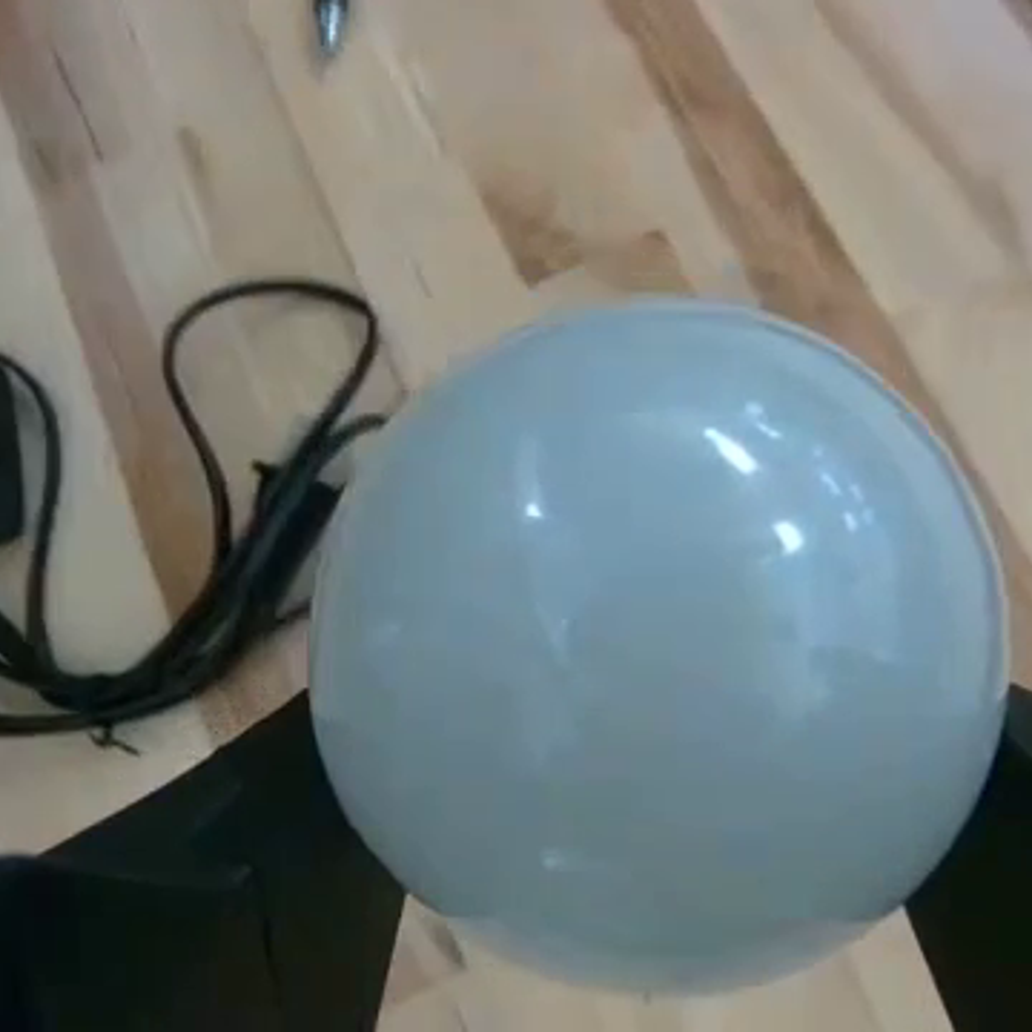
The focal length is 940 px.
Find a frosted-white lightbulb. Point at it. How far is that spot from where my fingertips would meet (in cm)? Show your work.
Where the fingertips would meet: at (671, 671), depth ≈ 10.9 cm
Frosted-white lightbulb: at (657, 660), depth ≈ 7.1 cm
Forward = object depth - fingertip depth = 7.1 - 10.9 = -3.8 cm
Right of the fingertips ≈ -0.5 cm
Down from the fingertips ≈ -0.7 cm
Straight-line distance = √(forward² + right² + down²) = √((-3.8)² + (-0.5)² + (-0.7)²) = 3.9 cm
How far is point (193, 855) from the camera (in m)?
0.06
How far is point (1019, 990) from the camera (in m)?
0.07
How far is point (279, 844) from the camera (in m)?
0.06
